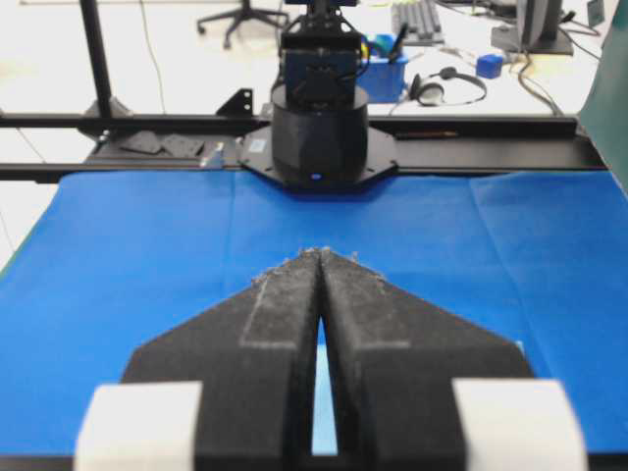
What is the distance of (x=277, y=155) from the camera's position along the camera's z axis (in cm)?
79.9

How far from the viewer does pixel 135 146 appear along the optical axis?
2.923 feet

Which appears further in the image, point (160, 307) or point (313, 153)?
point (313, 153)

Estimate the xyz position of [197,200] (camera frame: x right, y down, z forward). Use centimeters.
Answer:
(-13.5, -5.3, 76.9)

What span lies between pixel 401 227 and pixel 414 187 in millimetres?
102

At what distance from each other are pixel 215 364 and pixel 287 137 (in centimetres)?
69.8

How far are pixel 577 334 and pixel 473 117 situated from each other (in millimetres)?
448

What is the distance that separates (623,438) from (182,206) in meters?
0.514

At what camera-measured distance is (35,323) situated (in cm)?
57.2

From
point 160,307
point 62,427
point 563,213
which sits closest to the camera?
point 62,427

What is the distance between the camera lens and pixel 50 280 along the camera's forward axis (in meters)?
0.628

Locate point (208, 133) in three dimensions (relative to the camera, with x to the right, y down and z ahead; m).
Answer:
(-0.149, -0.163, 0.937)

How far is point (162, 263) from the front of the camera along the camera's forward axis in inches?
25.84

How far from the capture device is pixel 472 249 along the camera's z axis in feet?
2.262

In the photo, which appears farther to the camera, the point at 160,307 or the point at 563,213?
the point at 563,213

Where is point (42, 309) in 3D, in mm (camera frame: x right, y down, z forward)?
(-247, 60, 589)

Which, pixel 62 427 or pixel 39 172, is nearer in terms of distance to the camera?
pixel 62 427

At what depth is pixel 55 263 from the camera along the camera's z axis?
0.653 m

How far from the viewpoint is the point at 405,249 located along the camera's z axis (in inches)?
27.03

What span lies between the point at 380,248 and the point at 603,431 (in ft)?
0.943

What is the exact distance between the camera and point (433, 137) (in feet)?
3.032

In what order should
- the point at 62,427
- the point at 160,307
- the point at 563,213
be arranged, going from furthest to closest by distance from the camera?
the point at 563,213
the point at 160,307
the point at 62,427

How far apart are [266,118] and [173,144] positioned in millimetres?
139
